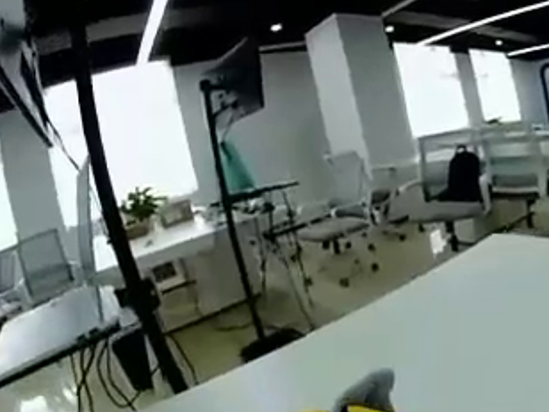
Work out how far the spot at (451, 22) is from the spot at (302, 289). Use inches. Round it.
183

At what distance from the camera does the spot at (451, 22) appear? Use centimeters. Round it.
481

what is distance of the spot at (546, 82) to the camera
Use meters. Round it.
4.86

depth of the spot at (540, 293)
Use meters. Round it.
0.48

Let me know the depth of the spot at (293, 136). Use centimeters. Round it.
503

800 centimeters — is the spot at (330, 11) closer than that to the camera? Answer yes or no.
yes

